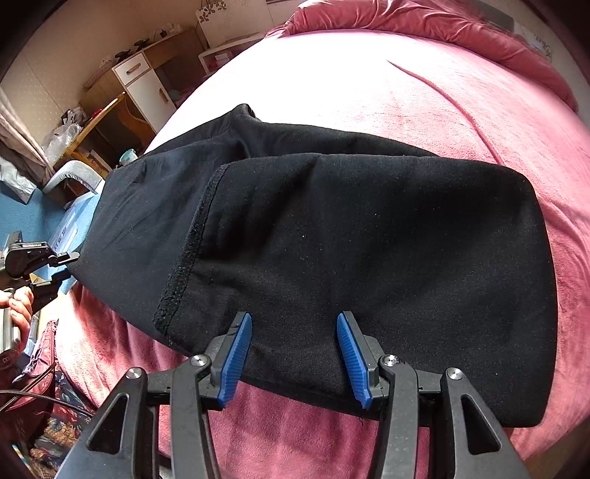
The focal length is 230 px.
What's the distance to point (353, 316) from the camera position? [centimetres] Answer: 10.5 centimetres
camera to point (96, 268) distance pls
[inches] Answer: 6.8 inches
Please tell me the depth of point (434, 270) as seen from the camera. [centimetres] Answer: 10.6 centimetres
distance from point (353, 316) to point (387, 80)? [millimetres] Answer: 328 millimetres
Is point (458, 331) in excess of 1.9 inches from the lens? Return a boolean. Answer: True
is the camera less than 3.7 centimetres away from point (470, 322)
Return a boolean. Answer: False
